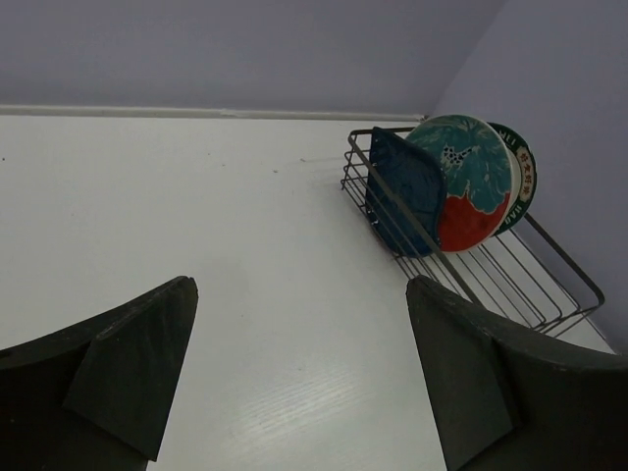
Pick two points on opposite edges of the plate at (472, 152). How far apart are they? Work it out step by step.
Physical size ≈ 19.6 cm
Edge pixels: (447, 115), (486, 237)
Size in the image = √((486 − 447)² + (237 − 115)²) = 128 px
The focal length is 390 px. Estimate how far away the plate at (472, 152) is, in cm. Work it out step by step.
Distance = focal length × physical size / size in the image = 390 × 19.6 / 128 = 59.7 cm
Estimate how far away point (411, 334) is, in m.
0.539
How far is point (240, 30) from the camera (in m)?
0.622
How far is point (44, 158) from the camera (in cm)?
50.8
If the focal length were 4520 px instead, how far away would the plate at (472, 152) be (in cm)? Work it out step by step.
Distance = focal length × physical size / size in the image = 4520 × 19.6 / 128 = 692.1 cm
